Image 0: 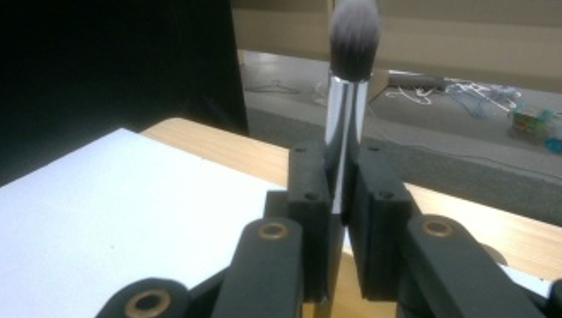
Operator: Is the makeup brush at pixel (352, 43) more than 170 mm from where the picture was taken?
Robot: no
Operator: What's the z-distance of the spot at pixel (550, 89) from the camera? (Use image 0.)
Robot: 1225 mm
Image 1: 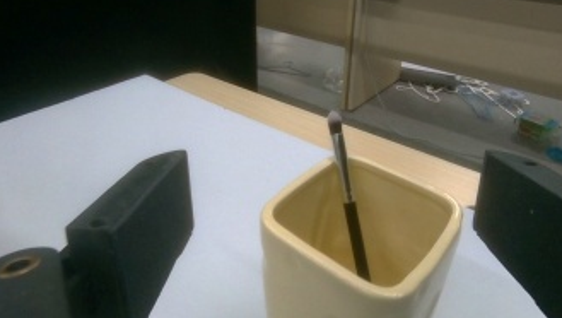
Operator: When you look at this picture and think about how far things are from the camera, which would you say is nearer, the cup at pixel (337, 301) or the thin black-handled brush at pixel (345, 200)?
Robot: the cup
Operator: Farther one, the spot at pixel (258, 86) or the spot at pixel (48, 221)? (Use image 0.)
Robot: the spot at pixel (258, 86)
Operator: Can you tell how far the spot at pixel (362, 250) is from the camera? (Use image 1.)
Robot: 221 mm
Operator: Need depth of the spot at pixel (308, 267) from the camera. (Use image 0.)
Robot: 80 mm
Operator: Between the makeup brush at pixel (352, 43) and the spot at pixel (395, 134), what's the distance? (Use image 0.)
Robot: 1725 mm
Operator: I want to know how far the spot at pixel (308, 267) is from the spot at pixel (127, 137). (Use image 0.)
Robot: 543 mm
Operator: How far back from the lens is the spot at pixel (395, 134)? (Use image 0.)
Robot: 1711 mm
